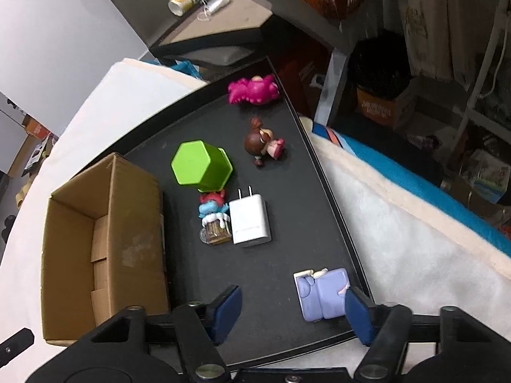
Along the camera's viewing axis, the black tray at [310, 236] is 28 cm out.
A gripper closing on the white charger at [250, 229] needs an opening of about 4 cm.
Relative to the camera, the green hexagonal box at [200, 165] sits at a depth of 27 cm.
